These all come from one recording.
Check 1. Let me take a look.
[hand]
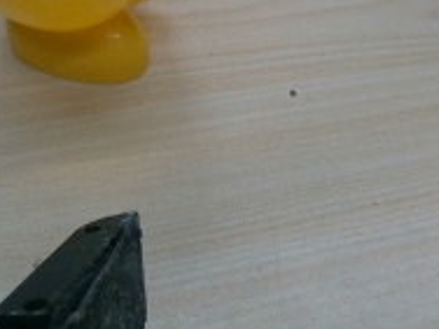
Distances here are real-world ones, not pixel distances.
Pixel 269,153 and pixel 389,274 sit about 6 cm from each other.
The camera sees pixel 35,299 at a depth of 7 cm.
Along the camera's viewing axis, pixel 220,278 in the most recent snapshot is 15 cm out.
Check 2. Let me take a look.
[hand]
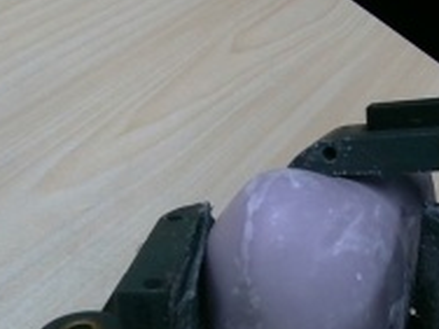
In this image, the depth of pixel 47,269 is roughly 21 cm.
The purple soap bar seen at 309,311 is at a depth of 8 cm.
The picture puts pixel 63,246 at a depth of 21 cm.
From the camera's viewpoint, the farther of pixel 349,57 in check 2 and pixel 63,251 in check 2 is pixel 349,57 in check 2.
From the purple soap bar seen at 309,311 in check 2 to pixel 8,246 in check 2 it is 16 cm.
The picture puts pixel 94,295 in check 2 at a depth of 20 cm.
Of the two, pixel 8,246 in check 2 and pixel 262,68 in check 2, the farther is pixel 262,68 in check 2.
